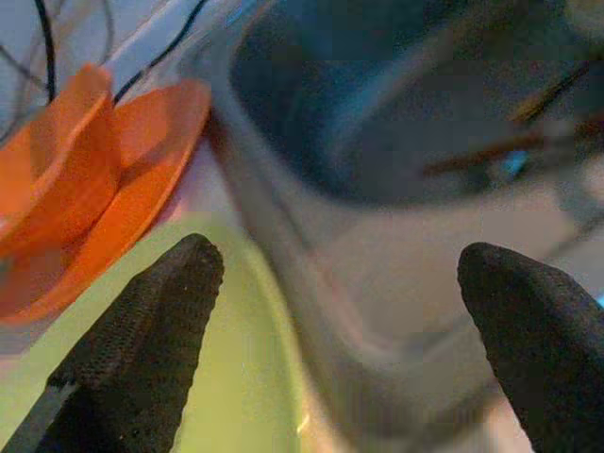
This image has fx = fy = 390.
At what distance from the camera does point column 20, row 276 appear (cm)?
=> 30.0
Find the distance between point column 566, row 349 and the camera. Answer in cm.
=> 6.2
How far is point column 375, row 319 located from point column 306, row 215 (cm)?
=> 6.9
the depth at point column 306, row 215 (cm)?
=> 18.7
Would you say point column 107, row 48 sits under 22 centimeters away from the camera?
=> no
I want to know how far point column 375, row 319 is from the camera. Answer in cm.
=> 13.7
